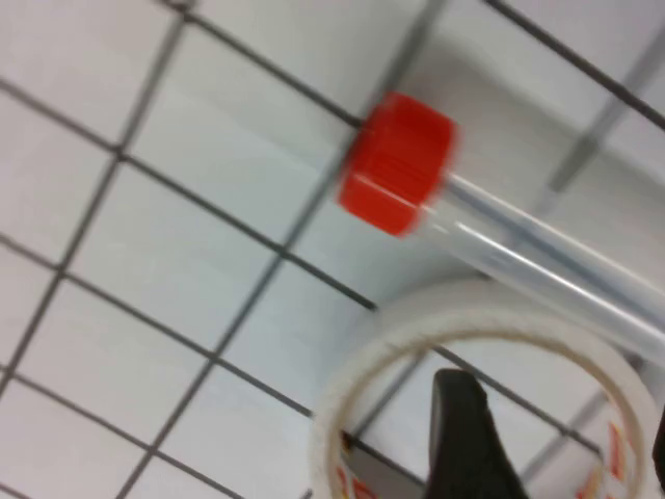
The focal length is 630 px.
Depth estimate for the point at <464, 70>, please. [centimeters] About 15 cm
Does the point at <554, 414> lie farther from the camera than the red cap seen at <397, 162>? Yep
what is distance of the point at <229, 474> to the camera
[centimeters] About 20 cm
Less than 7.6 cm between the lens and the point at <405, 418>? Nope
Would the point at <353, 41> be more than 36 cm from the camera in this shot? Nope
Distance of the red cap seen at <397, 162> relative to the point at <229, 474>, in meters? About 0.12 m
